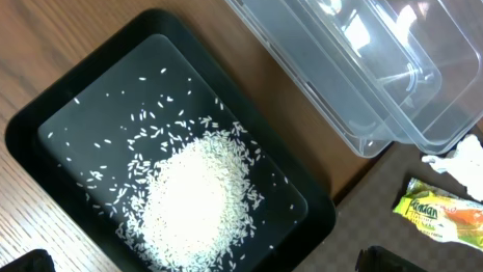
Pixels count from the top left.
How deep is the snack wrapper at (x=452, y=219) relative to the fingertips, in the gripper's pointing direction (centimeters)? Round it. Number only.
23

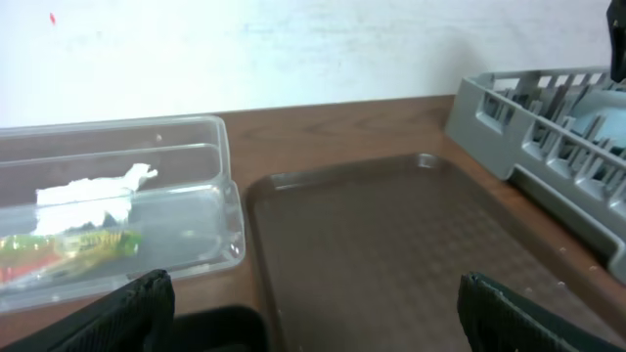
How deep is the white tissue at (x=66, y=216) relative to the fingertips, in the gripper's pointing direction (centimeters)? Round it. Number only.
21

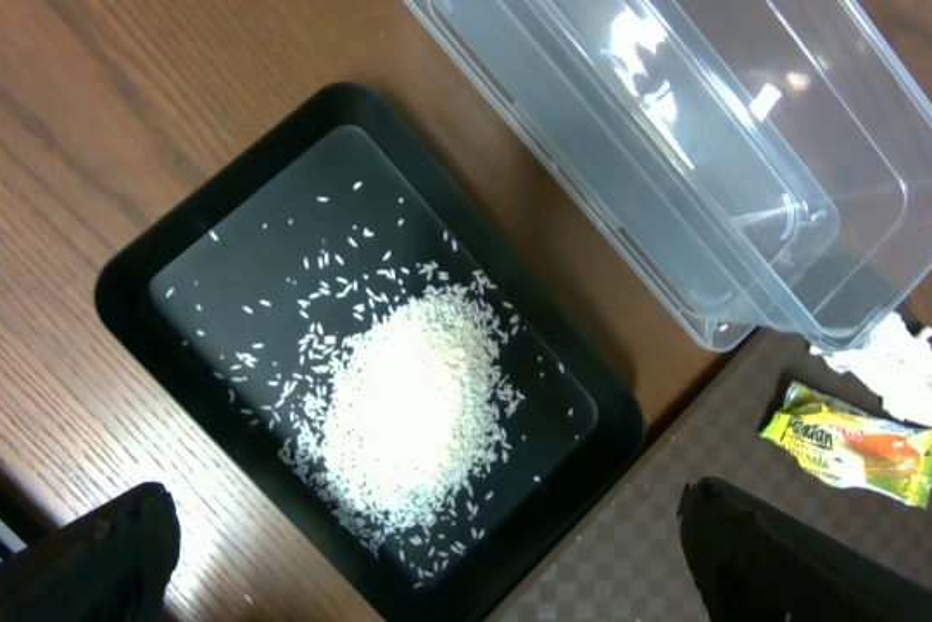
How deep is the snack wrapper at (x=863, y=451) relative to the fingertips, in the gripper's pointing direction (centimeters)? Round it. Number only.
23

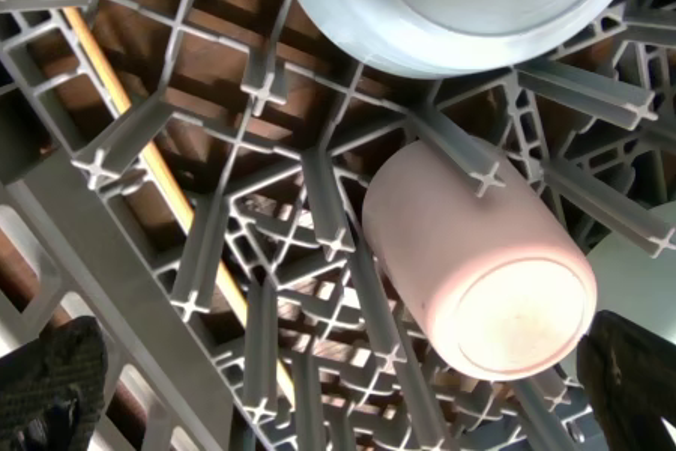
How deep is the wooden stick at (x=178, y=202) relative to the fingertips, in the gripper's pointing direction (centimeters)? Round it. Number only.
13

